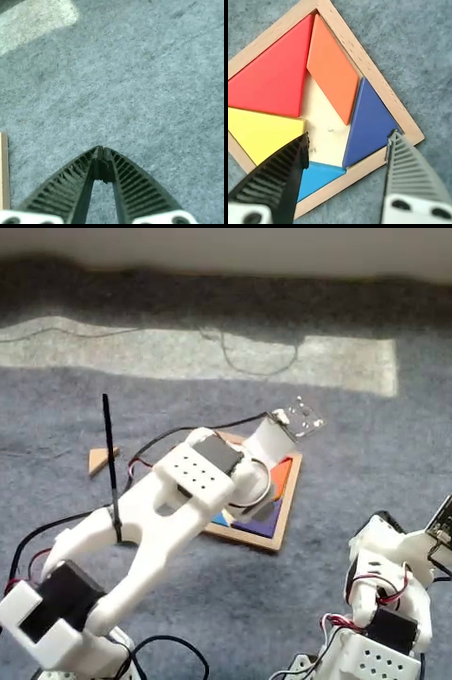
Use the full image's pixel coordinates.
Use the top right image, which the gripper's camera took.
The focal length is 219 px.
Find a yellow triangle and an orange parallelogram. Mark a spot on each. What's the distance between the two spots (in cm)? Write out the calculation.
Yellow triangle: at (257, 132), depth: about 15.5 cm
Orange parallelogram: at (332, 71), depth: about 14.3 cm
Offset in the image plane: about 6.7 cm
Depth offset = 15.5 - 14.3 = 1.2 cm
Distance = sqrt(offset in the image plane^2 + depth offset^2) = sqrt(6.7^2 + 1.2^2) = 6.8 cm
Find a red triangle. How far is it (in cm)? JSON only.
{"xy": [267, 78], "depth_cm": 14.7}
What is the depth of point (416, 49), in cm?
14.2
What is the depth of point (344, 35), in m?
0.139
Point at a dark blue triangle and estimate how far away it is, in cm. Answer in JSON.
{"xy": [372, 120], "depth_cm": 14.7}
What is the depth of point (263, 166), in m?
0.097
